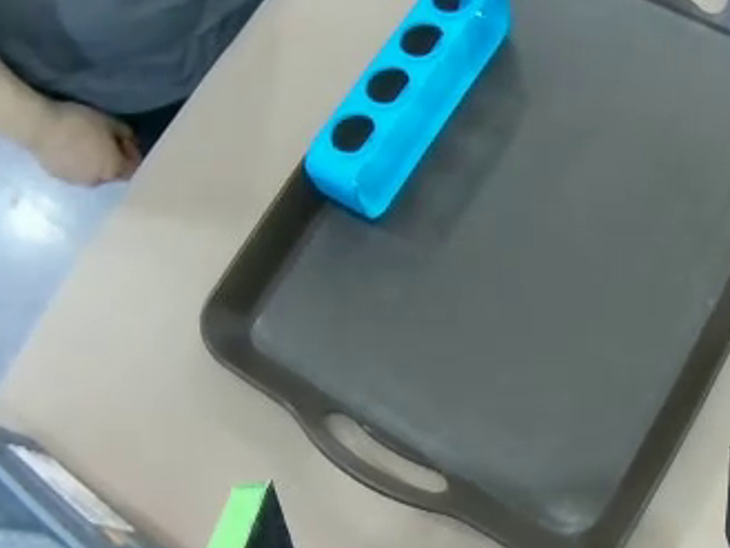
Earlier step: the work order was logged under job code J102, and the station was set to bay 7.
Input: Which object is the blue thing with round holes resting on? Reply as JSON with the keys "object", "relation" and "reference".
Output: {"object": "blue holder with round holes", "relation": "on", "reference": "dark tray"}
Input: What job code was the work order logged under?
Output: J102
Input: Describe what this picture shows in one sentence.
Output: A dark tray with cut-out handles sits on a pale table with a bright blue holder with round holes at its edge, while a person's hand and part of their dark clothing are visible at the upper left.
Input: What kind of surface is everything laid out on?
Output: A plain beige tabletop
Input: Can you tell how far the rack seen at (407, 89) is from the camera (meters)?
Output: Approximately 0.478 meters
